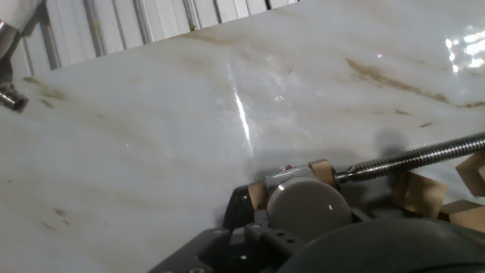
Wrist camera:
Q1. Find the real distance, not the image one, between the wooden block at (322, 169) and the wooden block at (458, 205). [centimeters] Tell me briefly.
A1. 12cm or so.

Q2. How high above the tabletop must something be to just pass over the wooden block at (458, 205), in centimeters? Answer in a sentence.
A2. Its top is 2cm up.

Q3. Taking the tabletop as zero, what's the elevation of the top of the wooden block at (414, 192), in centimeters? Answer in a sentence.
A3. It reaches 3cm.

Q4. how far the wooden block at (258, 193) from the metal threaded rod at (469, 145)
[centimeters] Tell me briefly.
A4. Estimated: 18cm.

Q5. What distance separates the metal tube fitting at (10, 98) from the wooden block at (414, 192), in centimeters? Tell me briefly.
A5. 35cm

